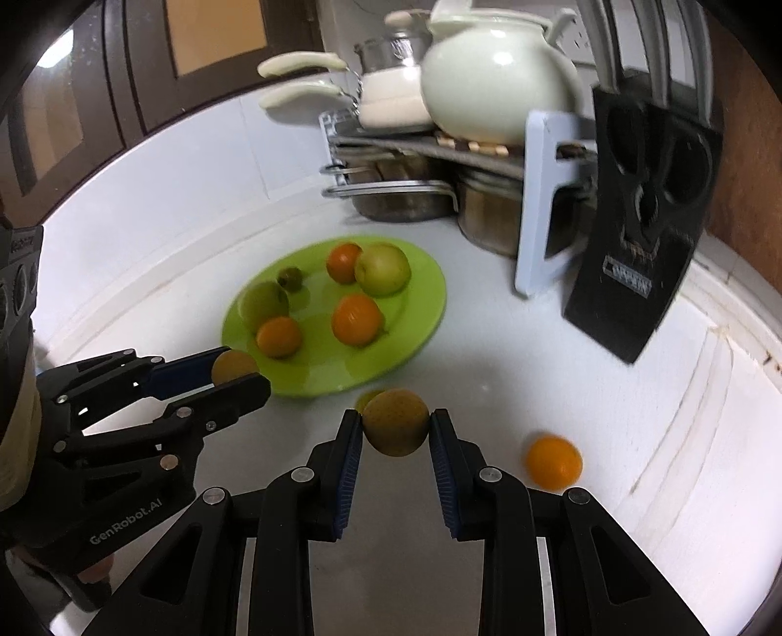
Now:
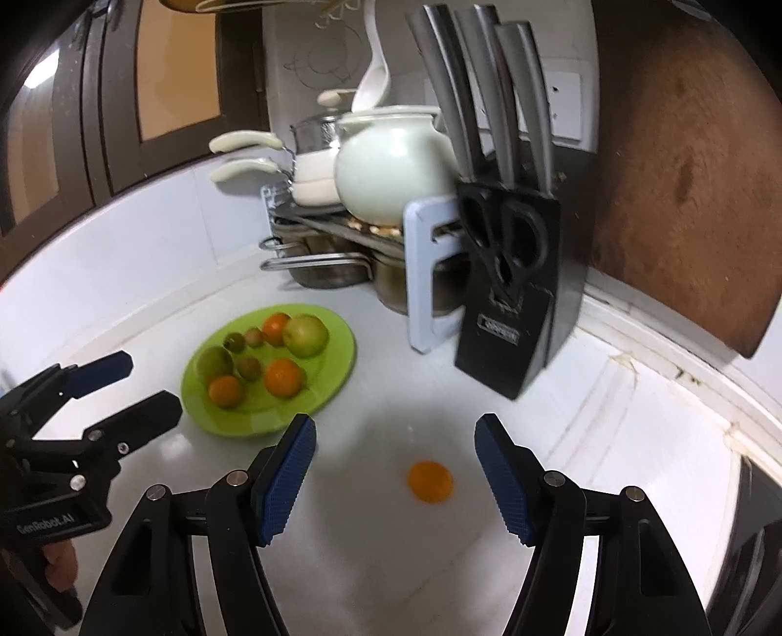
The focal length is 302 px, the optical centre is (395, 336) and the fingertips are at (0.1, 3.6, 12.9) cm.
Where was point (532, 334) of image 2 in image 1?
[665, 287]
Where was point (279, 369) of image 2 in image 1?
[353, 308]
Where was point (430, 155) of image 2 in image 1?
[543, 67]
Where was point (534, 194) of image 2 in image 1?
[693, 118]
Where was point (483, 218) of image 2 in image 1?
[633, 137]
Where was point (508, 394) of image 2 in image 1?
[625, 357]
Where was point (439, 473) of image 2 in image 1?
[566, 452]
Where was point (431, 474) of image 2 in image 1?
[556, 452]
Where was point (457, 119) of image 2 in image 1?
[598, 17]
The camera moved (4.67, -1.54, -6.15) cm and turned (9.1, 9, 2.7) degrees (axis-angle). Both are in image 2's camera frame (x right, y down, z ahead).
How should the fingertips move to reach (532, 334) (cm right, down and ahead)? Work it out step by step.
Match in image 1: (665, 287)
Lens distortion: too large to triangulate
Depth by eye ≈ 24.0 cm
Right of the camera ≈ 11.7 cm
Down from the camera ≈ -0.2 cm
From the fingertips = (right, down, depth) - fingertips = (11.7, -0.2, 24.0) - (0.1, 3.6, 12.9) = (11.6, -3.8, 11.1) cm
Between the fingers? no
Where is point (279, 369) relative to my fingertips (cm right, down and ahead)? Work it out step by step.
Match in image 1: (353, 308)
Lens distortion: too large to triangulate
Depth by eye ≈ 28.0 cm
Right of the camera ≈ -11.4 cm
Down from the camera ≈ 3.2 cm
From the fingertips = (right, down, depth) - fingertips = (-11.4, 3.2, 28.0) - (0.1, 3.6, 12.9) = (-11.5, -0.4, 15.1) cm
Between the fingers? no
